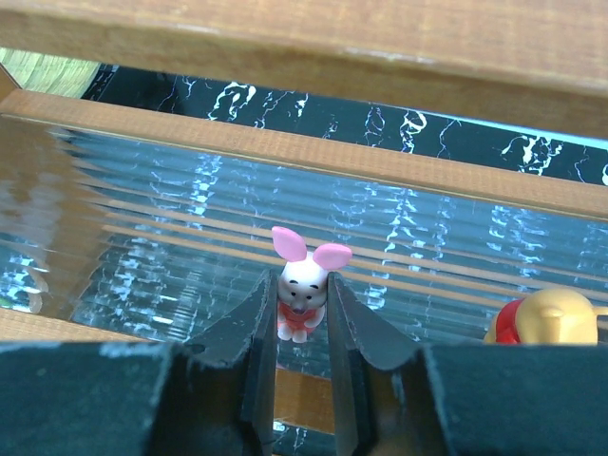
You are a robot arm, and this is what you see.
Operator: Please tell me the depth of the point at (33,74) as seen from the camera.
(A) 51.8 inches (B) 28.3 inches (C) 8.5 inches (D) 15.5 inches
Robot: (D)
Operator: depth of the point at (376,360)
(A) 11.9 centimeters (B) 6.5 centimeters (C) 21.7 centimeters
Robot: (B)
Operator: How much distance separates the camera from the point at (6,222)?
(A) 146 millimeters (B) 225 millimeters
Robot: (B)
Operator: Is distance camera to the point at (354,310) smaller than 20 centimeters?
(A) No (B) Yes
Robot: (B)
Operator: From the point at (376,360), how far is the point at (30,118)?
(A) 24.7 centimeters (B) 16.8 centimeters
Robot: (A)
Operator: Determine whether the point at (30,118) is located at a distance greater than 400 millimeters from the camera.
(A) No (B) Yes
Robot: (A)
